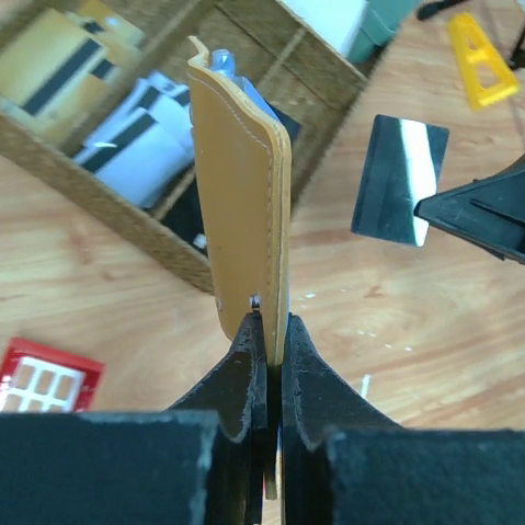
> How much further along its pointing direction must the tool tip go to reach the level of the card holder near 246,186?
0.009 m
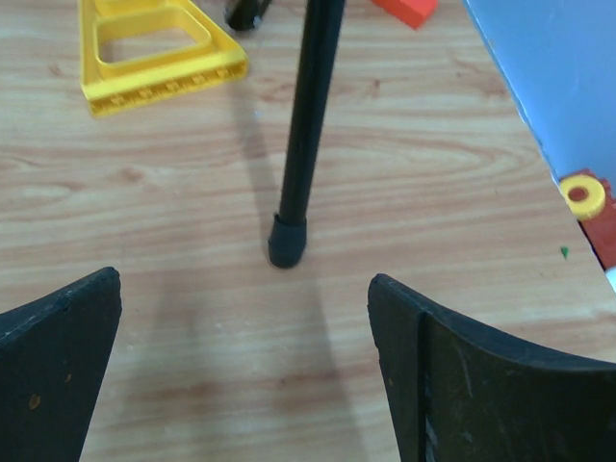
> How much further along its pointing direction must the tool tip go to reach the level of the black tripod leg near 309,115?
0.054 m
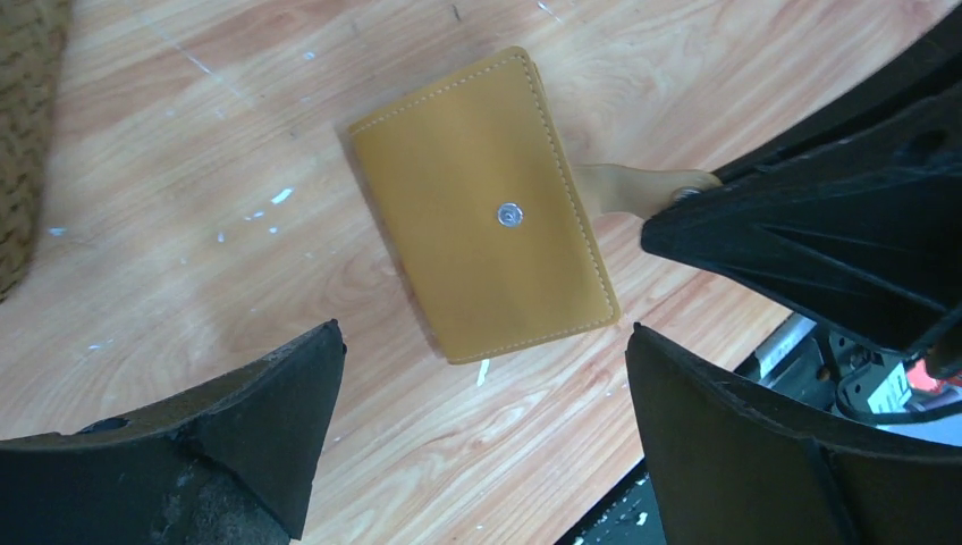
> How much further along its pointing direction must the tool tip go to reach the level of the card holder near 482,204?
0.052 m
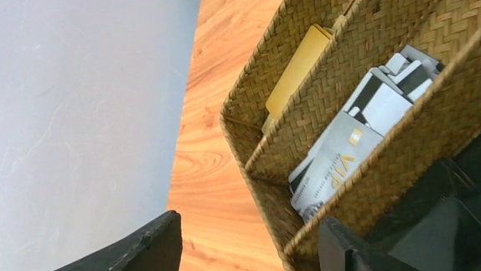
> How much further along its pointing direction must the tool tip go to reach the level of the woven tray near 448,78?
0.062 m
